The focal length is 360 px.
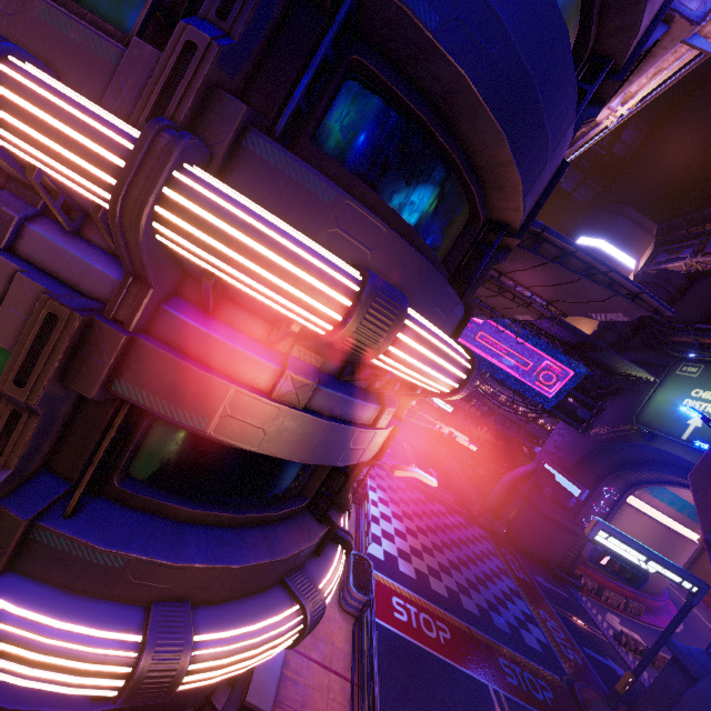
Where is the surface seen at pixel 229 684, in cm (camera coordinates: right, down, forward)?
(-275, 719, 776)

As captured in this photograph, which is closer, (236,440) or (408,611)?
(236,440)

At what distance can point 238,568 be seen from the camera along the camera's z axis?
4.78 meters

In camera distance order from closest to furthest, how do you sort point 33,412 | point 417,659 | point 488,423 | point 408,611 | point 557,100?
point 33,412 < point 557,100 < point 417,659 < point 408,611 < point 488,423

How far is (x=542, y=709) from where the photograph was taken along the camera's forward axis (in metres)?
13.8

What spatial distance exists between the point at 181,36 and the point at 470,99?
2.90 meters

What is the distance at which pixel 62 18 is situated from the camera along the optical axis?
131 inches

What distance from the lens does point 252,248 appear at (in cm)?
305

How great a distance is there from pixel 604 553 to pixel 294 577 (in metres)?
13.8

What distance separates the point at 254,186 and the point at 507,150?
3.12m

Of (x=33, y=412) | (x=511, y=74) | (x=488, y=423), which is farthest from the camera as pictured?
(x=488, y=423)

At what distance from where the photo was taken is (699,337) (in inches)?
883

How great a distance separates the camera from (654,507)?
96.4 feet

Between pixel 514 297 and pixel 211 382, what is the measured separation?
38.7 ft

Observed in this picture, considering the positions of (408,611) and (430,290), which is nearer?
(430,290)

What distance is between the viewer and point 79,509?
4.15 meters

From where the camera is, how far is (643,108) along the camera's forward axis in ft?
218

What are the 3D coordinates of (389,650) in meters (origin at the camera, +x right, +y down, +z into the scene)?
(1.17, 10.22, 12.31)

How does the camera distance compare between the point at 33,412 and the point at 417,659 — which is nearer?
the point at 33,412

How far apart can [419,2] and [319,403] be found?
4312 millimetres

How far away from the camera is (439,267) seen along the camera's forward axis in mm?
5496

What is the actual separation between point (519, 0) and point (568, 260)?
5.73m

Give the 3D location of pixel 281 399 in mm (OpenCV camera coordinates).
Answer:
(-880, 523, 4234)
